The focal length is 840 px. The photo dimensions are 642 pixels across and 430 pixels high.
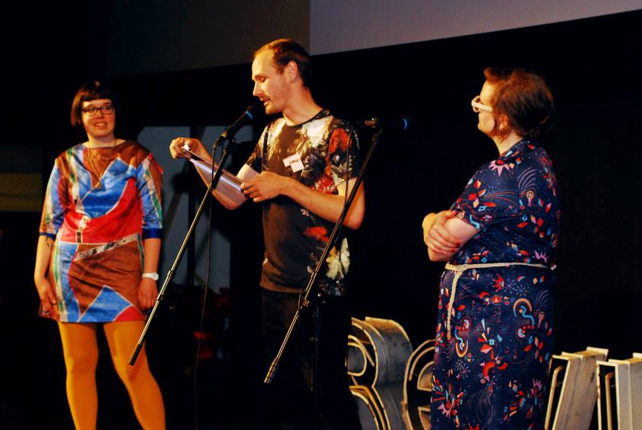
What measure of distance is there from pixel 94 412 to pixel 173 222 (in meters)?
2.04

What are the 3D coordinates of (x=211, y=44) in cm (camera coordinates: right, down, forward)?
(-56, -87, 429)

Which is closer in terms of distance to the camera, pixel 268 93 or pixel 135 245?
pixel 268 93

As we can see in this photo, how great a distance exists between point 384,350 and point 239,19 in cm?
177

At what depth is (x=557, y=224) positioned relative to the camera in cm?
238

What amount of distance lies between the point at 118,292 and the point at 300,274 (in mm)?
913

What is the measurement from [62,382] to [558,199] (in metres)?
2.90

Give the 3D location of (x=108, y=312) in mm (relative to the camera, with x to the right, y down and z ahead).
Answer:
(-815, 375, 3224)

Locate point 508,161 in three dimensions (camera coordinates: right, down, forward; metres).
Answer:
(0.52, -0.15, 2.34)

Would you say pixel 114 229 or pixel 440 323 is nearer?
pixel 440 323

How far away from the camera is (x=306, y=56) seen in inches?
113

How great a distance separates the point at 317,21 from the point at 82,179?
130cm

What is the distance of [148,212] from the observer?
3.33 metres

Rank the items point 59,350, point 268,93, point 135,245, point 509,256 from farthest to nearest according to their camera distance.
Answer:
point 59,350
point 135,245
point 268,93
point 509,256

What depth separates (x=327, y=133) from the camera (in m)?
2.76

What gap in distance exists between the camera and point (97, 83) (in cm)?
333

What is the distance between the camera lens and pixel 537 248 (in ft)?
7.71

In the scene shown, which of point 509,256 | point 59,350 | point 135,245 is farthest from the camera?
point 59,350

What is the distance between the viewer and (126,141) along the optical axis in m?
3.38

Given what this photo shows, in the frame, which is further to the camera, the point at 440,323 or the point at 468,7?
the point at 468,7

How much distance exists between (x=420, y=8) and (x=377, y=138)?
1115mm

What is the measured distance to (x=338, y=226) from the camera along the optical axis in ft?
8.20

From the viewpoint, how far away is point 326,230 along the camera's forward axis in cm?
273
